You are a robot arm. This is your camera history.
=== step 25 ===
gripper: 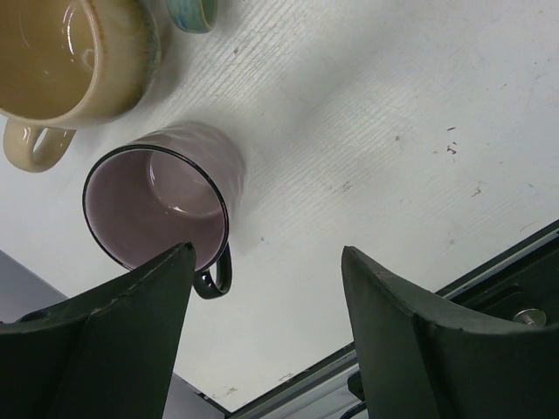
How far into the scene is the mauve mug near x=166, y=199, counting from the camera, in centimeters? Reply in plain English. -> The depth is 28.2 centimeters.
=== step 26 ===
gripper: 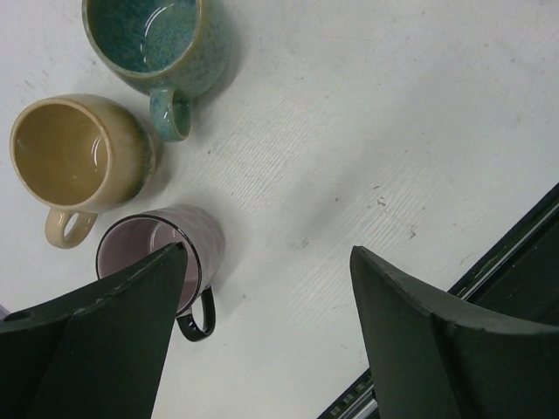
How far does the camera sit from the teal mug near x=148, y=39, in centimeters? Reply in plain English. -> About 31.9 centimeters.
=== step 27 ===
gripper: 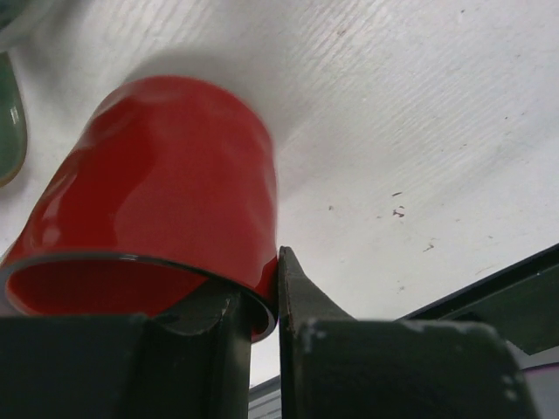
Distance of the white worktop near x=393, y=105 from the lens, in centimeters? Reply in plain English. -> About 16.1 centimeters from the camera.
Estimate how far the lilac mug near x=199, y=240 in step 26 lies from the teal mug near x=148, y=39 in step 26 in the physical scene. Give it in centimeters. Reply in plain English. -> Estimated: 19.8 centimeters.
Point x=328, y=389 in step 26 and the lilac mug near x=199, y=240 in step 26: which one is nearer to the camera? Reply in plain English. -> The lilac mug near x=199, y=240 in step 26, I think.
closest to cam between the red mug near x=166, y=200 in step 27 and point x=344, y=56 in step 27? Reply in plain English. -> The closer one is the red mug near x=166, y=200 in step 27.
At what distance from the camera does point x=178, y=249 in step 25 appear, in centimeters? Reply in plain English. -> Maybe 13.4 centimeters.
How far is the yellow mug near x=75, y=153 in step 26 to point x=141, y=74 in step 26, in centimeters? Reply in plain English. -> Close to 11.4 centimeters.
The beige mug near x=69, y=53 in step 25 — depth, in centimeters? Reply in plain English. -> Roughly 22.5 centimeters from the viewpoint.
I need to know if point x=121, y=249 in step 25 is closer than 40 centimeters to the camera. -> Yes.
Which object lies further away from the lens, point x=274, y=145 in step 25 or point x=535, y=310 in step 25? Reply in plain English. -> Point x=535, y=310 in step 25 is deeper.
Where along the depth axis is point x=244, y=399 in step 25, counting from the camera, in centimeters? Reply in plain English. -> About 39.9 centimeters from the camera.
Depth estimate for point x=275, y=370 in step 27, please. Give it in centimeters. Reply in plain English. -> Its depth is about 36.0 centimeters.
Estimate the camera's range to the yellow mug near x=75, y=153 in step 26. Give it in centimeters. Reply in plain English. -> Roughly 31.0 centimeters from the viewpoint.
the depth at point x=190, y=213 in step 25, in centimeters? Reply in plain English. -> Its depth is about 28.6 centimeters.
